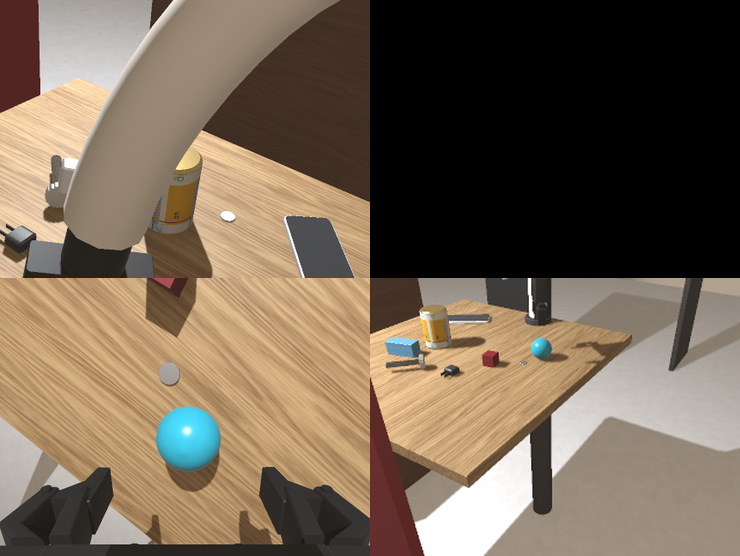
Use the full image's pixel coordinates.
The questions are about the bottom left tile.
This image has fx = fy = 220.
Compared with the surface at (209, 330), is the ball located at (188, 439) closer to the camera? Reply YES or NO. YES
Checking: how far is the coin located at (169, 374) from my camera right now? about 211mm
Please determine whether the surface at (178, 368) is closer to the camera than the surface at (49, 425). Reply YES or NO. YES
